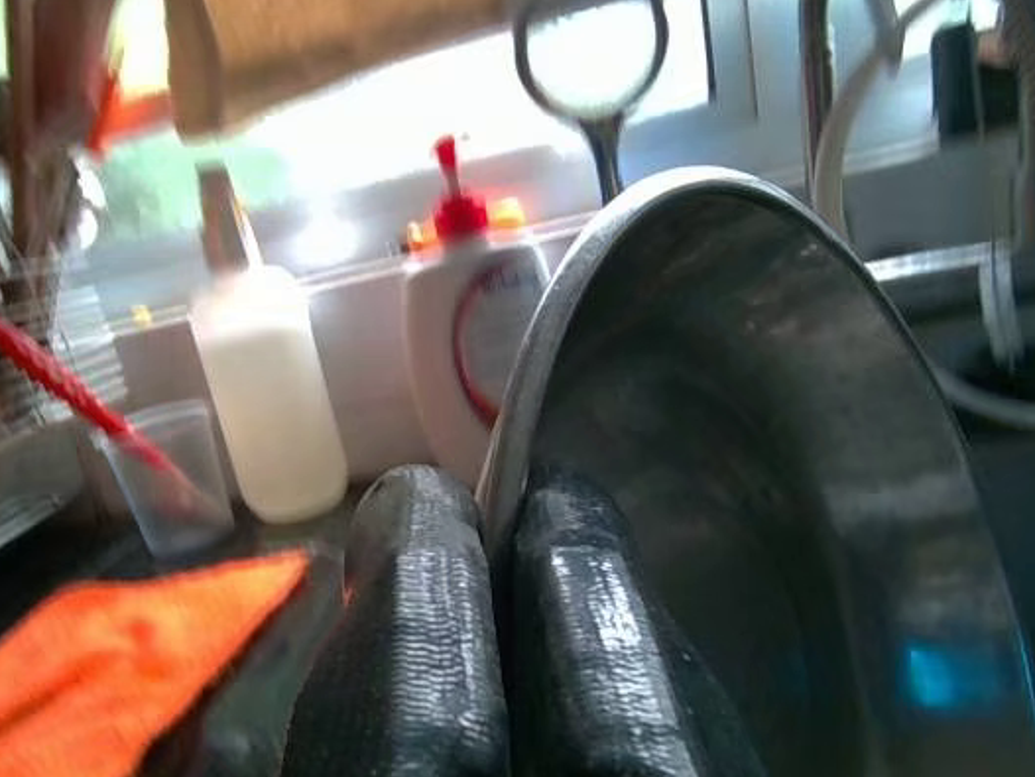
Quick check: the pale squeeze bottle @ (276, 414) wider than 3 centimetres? yes
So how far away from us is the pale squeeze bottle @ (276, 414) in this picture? around 457 millimetres
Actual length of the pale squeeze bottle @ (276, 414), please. around 204 millimetres
